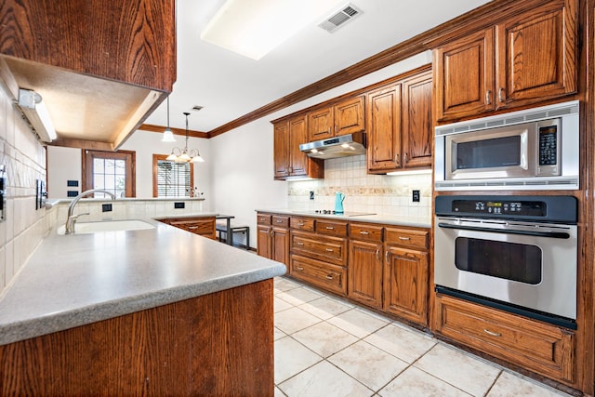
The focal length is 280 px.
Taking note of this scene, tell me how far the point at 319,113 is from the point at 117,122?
8.78ft

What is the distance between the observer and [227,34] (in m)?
2.56

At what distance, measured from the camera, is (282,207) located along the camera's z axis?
15.6 feet

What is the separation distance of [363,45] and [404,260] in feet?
7.09

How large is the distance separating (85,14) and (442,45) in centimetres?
238

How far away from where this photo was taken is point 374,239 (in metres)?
2.68

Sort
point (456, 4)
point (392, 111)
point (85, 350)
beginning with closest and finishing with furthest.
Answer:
1. point (85, 350)
2. point (456, 4)
3. point (392, 111)

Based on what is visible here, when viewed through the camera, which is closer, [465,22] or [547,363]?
[547,363]

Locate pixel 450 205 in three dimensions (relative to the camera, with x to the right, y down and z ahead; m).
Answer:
(1.15, 0.06, 2.13)

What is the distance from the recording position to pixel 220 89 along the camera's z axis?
163 inches

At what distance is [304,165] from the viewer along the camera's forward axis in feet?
12.6

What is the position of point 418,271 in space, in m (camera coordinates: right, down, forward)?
(1.01, 0.61, 2.36)

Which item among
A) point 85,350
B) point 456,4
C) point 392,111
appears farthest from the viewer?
point 392,111

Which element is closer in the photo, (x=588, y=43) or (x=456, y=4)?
(x=588, y=43)

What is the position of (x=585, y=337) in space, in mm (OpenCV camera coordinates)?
(1628, 789, 1597)

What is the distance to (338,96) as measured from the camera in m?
3.42

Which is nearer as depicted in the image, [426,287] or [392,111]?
[426,287]

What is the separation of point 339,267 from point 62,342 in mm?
2630

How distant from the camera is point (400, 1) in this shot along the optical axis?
87.4 inches

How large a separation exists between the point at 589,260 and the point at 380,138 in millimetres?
1826

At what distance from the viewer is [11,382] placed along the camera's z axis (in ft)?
1.87

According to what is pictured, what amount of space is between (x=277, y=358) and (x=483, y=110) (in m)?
2.30

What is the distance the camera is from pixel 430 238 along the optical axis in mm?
2291
